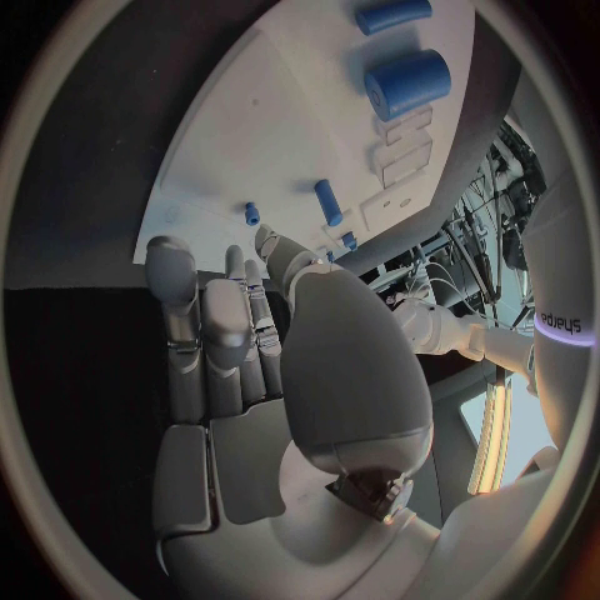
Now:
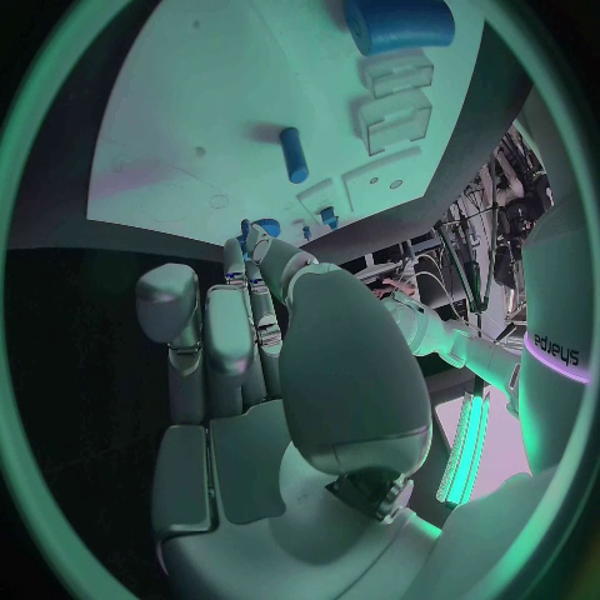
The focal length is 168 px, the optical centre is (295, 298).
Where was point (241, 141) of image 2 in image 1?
[283, 192]
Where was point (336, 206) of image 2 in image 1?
[355, 230]
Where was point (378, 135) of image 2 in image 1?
[390, 171]
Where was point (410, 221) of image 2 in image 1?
[419, 228]
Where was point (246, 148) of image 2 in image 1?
[286, 197]
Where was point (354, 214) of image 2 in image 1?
[370, 233]
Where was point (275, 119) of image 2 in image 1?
[311, 174]
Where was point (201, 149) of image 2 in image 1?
[249, 201]
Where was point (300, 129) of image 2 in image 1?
[330, 178]
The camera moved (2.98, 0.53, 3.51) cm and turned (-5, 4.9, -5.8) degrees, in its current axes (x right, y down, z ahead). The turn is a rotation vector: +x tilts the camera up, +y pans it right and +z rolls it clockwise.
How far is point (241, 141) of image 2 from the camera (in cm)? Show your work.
Match in image 1: (283, 192)
Lens distortion: too large to triangulate
Depth by eye ≈ 11.8 cm
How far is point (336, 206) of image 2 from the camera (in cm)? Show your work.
Match in image 1: (355, 230)
Lens distortion: too large to triangulate
Depth by eye ≈ 26.0 cm
